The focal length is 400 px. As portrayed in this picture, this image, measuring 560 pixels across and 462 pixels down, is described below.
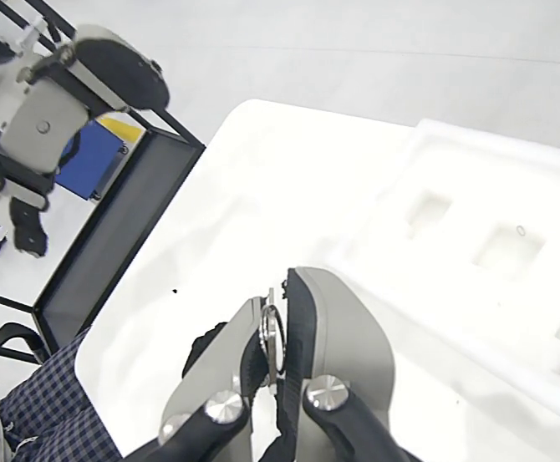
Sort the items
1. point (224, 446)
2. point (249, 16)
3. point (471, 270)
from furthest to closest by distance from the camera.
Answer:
point (249, 16) > point (471, 270) > point (224, 446)

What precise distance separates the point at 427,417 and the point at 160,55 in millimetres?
2856

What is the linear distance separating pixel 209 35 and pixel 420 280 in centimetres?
242.5

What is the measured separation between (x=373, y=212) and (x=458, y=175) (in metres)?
0.098

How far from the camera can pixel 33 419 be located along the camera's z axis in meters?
0.771

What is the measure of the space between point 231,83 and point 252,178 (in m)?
1.554

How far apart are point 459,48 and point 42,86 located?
1438 millimetres

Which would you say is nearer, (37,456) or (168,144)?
(37,456)

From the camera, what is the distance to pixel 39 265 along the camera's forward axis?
2.393m

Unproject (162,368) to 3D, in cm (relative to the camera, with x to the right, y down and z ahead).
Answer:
(-18.2, 20.7, 58.0)

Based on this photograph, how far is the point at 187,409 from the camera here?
0.086 metres

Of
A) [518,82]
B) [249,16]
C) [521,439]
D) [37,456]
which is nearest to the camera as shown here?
[521,439]

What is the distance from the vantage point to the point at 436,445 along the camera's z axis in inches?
13.34

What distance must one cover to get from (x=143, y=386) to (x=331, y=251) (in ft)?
1.161

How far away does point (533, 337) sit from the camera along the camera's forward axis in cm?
31.6

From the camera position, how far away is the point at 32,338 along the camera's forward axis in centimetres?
94.1

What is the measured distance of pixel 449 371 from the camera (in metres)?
0.367

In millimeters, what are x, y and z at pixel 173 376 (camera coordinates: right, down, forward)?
(-160, 211, 560)

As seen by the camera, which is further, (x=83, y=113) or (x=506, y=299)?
(x=506, y=299)

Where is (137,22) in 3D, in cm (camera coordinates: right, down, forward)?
(-110.2, -157.7, 329.3)

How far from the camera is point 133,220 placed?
121.1cm

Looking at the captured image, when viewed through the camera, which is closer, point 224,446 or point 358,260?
point 224,446

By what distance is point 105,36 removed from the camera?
0.239m
